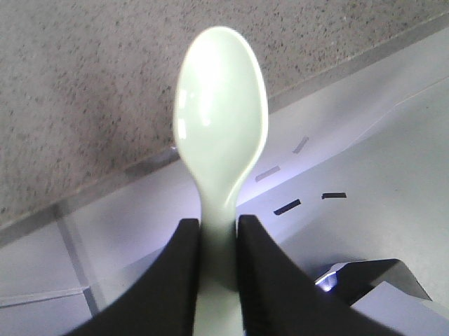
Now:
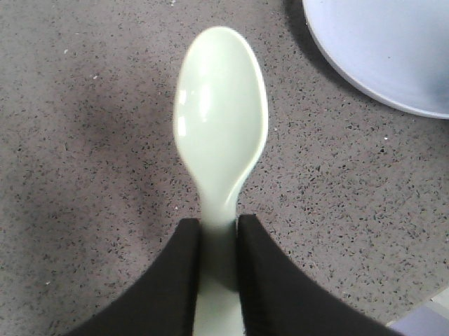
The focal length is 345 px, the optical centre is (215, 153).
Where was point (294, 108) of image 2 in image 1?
out of view
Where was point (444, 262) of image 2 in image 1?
[295, 67]
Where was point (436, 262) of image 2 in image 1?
[288, 67]
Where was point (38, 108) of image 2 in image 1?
out of view
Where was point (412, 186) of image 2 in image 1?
[276, 13]
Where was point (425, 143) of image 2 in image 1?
out of view
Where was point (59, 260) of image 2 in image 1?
out of view
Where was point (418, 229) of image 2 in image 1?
[276, 44]
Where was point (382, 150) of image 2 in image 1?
out of view
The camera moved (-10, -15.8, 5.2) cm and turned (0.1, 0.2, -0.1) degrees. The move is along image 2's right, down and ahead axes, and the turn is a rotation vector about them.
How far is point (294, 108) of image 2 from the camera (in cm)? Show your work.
In image 1: out of view, so can't triangulate
Depth: about 29.7 cm
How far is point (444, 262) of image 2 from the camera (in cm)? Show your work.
In image 1: (295, 67)
Lens distortion: small
Corrected for the turn = (295, 67) rotated by (-0.1, -0.2, 0.1) degrees = (294, 68)
Parallax in y = 68 - 262 = -194 px
Pixels from centre = 68 - 153 = -85 px
Depth = (focal length * move down - pixels from centre * move ahead) / parallax = (345 * (-15.8) - (-85) * 5.2) / (-194) = (-5451 - (-442)) / (-194) = -5009 / (-194) = 25.8 cm
